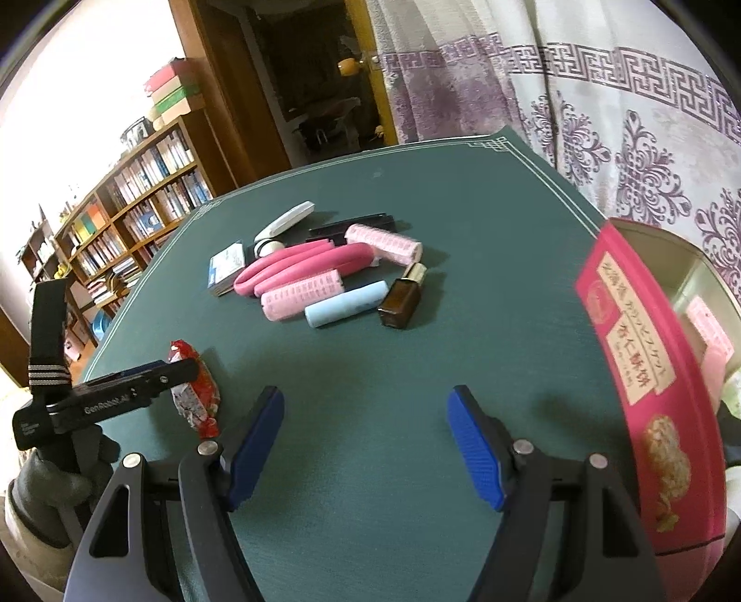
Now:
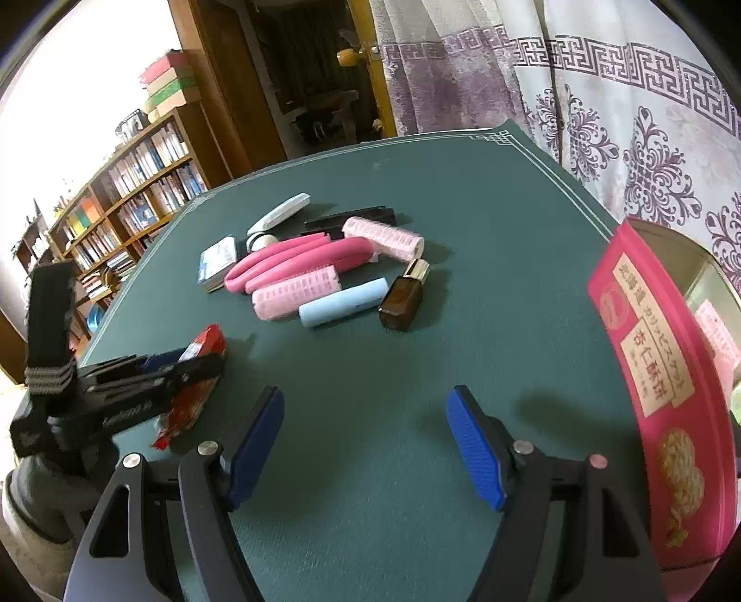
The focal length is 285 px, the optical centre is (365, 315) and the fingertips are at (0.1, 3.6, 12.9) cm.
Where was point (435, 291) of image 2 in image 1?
[431, 292]
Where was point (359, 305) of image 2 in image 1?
[360, 306]
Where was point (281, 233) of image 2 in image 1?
[287, 239]
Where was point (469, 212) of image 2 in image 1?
[465, 218]
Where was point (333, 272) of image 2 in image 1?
[337, 276]
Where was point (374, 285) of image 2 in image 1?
[374, 287]
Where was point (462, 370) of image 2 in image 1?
[457, 366]
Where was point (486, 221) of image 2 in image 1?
[481, 225]
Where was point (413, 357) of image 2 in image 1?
[411, 355]
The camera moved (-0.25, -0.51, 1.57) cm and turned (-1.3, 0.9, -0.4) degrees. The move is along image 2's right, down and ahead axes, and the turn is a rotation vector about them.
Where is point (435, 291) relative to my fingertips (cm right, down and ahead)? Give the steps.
In image 1: (431, 292)
Lens distortion: small
Without the rotation = (431, 292) rotated by (1.3, -0.9, 0.4) degrees = (427, 286)
Parallax in x = 427 - 435 = -8 px, too small to triangulate
Estimated depth: about 21.5 cm
Right of the camera = (x - centre x) * depth / focal length = (435 - 365) * 21.5 / 285 = 5.3 cm
Down from the camera = (y - centre y) * depth / focal length = (291 - 315) * 21.5 / 285 = -1.8 cm
From the fingertips = (right, down, depth) - fingertips = (5.3, -1.8, 21.5) - (0.1, 3.6, 12.9) = (5.2, -5.4, 8.6) cm
Between the fingers? no
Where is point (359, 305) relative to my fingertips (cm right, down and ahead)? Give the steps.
In image 1: (360, 306)
Lens distortion: small
Without the rotation = (360, 306) rotated by (1.3, -0.9, 0.4) degrees = (356, 299)
Parallax in y = 299 - 305 = -6 px, too small to triangulate
Estimated depth: about 21.0 cm
Right of the camera = (x - centre x) * depth / focal length = (359 - 365) * 21.0 / 285 = -0.4 cm
Down from the camera = (y - centre y) * depth / focal length = (305 - 315) * 21.0 / 285 = -0.7 cm
From the fingertips = (right, down, depth) - fingertips = (-0.4, -0.7, 21.0) - (0.1, 3.6, 12.9) = (-0.5, -4.3, 8.1) cm
Between the fingers? no
